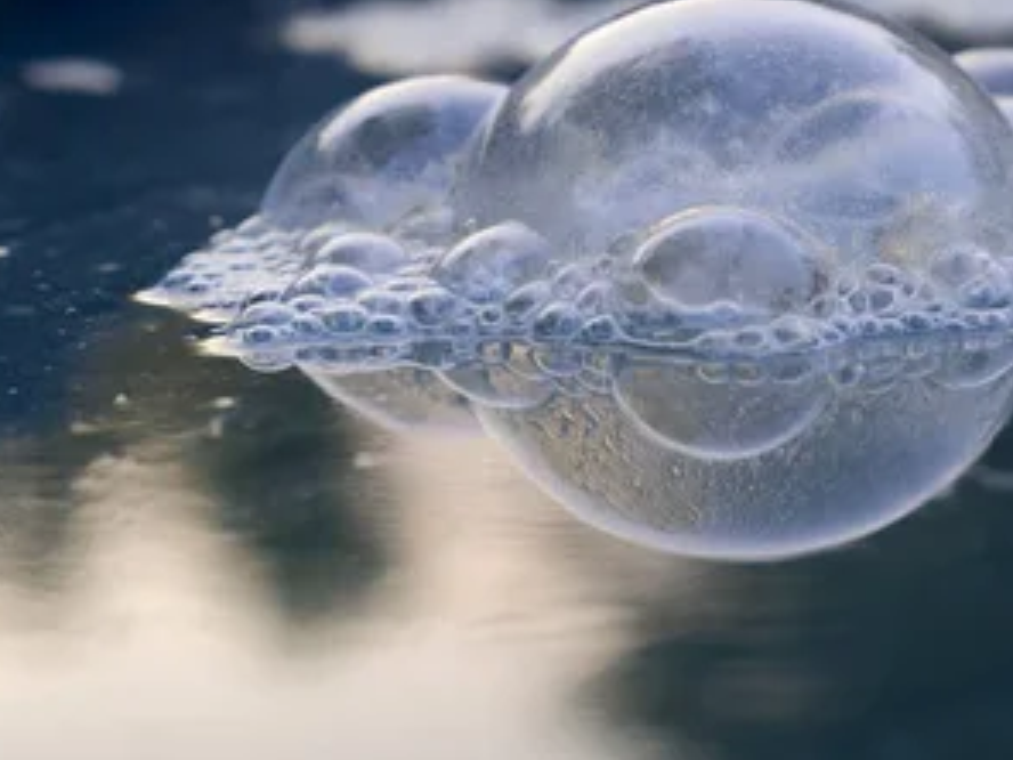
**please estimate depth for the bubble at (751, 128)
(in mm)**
318

